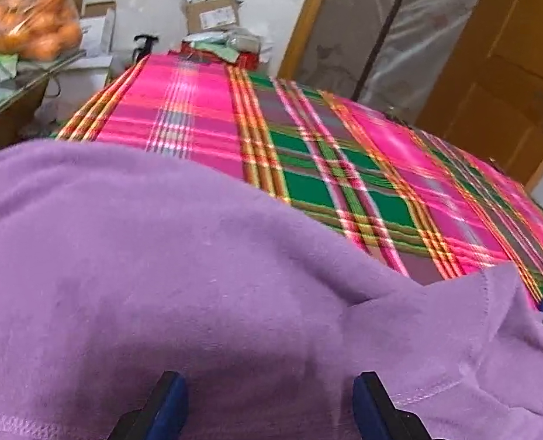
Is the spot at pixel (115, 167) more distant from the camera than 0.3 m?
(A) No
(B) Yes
A
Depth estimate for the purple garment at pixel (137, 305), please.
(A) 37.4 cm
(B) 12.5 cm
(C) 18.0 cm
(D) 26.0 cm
B
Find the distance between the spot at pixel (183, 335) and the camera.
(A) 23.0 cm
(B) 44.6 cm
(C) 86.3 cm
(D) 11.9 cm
D
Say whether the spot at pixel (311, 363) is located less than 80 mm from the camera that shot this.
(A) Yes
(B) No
B
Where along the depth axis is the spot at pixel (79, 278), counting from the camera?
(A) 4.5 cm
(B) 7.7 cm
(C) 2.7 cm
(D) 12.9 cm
D
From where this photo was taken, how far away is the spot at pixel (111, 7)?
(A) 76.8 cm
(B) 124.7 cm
B
